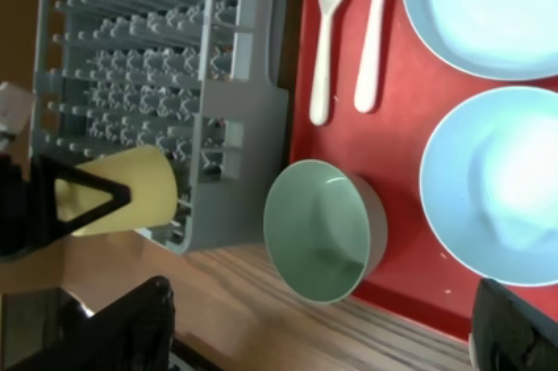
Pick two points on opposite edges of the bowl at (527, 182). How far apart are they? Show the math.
Actual span ≈ 11.9 cm
Edges: (525, 87), (525, 286)
Span in pixels = 286 - 87 = 199 px
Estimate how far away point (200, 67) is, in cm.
38.0
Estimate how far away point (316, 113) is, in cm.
41.1
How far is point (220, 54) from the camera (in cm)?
40.1
